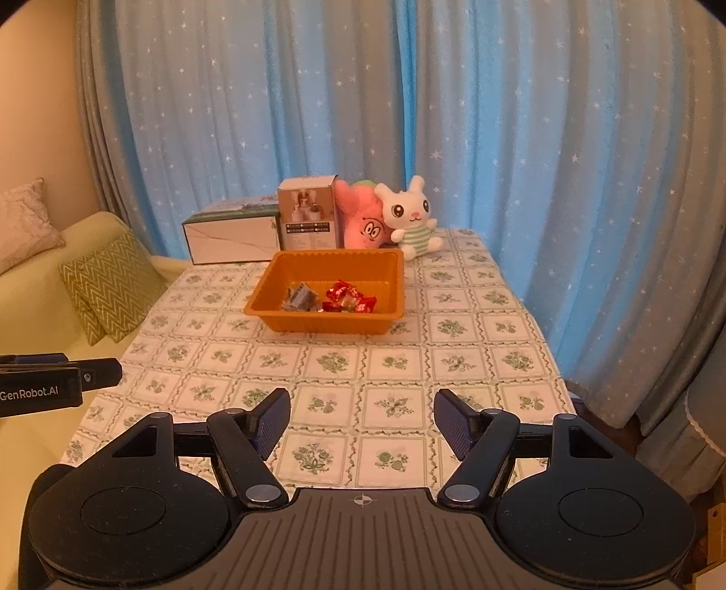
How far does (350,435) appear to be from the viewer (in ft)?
1.408

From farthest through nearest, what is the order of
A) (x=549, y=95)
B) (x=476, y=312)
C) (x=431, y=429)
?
1. (x=549, y=95)
2. (x=476, y=312)
3. (x=431, y=429)

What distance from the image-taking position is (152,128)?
1095 millimetres

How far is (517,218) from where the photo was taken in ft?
3.049

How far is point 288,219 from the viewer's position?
2.617 ft

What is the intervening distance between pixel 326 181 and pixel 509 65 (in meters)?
0.610

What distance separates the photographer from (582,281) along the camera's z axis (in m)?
0.938

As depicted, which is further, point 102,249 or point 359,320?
point 102,249

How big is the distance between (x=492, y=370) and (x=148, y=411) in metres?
0.564

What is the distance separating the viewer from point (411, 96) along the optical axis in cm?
77.5

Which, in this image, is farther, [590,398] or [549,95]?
[590,398]

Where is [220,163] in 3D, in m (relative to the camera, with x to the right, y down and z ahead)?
(-0.527, -0.559, 1.098)

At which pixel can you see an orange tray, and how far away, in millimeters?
(263,300), 620 millimeters

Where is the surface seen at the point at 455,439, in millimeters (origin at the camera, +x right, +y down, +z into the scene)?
(31, 41, 103)

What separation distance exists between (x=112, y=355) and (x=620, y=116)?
1.899 m

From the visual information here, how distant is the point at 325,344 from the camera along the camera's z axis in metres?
0.580

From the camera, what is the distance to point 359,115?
86.5 centimetres

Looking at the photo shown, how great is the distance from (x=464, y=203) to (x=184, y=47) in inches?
45.74
